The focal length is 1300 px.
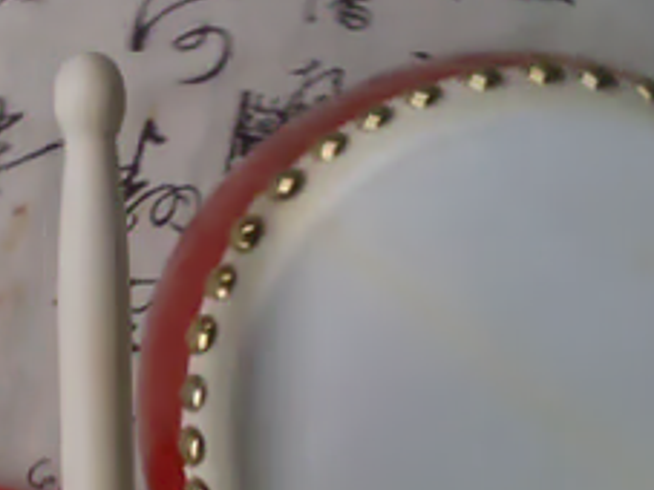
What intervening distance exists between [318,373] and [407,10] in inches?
6.25

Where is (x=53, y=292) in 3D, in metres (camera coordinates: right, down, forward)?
(-0.086, 0.015, 0.403)

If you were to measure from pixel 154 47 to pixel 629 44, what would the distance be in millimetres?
145

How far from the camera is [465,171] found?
0.30 metres

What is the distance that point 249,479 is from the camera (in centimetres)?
29.7

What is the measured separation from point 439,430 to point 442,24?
0.16m

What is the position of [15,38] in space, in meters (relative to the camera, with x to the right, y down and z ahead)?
(-0.097, -0.065, 0.402)

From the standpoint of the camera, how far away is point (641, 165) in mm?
311

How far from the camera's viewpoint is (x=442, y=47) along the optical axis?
419 millimetres

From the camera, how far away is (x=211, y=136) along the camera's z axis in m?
0.41

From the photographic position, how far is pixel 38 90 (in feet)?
1.32

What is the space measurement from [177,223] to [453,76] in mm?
123

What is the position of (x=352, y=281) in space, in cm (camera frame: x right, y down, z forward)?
(0.6, 0.8, 30.1)

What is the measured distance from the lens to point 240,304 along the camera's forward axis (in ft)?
0.98

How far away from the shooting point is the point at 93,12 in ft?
1.33

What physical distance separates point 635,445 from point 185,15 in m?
0.19

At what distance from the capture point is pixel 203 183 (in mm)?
411
